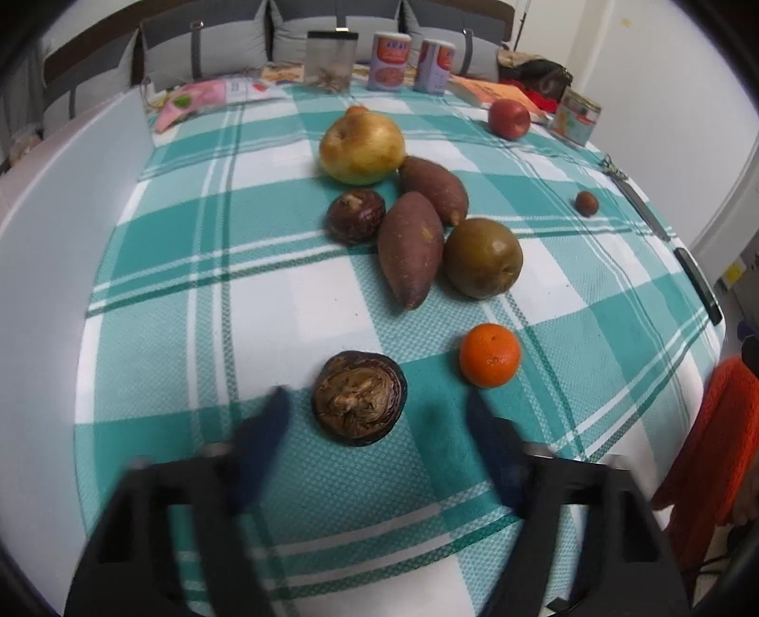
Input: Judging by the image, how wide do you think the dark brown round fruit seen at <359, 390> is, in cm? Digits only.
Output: 3.8
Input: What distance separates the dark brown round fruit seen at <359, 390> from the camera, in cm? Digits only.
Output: 11.2
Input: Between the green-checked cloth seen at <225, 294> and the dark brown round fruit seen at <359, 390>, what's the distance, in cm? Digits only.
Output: 10.4
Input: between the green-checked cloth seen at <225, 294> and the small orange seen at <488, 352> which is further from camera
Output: green-checked cloth
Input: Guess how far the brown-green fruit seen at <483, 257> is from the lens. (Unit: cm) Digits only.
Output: 14.8
